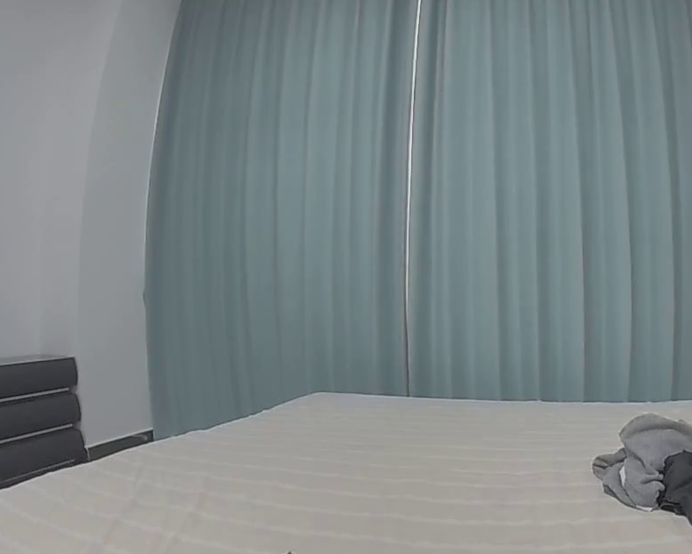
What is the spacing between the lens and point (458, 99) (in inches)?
80.67

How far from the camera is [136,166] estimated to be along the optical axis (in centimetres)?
272.5

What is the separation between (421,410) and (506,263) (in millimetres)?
797

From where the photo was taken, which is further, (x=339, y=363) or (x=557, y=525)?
(x=339, y=363)

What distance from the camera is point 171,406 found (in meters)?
2.65

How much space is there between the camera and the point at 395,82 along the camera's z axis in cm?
219.1

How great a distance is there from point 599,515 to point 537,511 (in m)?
0.10

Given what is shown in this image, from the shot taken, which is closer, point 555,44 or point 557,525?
point 557,525

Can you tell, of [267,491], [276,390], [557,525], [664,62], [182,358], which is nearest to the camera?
[557,525]

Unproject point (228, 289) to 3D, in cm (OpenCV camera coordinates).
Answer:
(-62.2, 5.7, 250.5)

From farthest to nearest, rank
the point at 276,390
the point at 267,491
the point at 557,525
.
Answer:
1. the point at 276,390
2. the point at 267,491
3. the point at 557,525

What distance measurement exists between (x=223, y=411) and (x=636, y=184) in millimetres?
2354

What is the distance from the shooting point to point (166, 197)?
2.75 m

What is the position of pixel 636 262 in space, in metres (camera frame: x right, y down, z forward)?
(1.196, -0.091, 1.650)

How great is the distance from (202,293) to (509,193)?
5.527 feet

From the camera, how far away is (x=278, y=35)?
253.5 centimetres

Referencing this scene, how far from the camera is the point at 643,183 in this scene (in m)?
1.66

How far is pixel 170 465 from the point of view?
0.96m

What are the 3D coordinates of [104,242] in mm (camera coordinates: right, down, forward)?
(-1337, -208, 2543)

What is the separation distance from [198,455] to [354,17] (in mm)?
2219

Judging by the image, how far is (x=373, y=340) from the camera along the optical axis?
2123mm

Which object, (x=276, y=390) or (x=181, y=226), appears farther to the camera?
(x=181, y=226)

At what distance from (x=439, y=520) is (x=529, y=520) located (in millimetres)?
137
